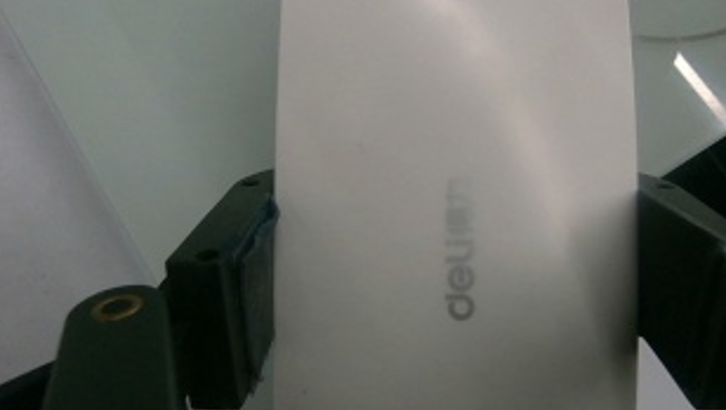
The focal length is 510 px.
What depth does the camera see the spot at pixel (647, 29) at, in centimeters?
11.1 cm.
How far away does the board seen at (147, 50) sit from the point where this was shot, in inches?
6.0 in.
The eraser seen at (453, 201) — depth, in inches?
3.3 in.
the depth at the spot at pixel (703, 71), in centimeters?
10.7 cm.
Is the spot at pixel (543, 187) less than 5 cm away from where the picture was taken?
Nope.
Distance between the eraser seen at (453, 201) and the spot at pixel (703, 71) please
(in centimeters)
7.1 cm.
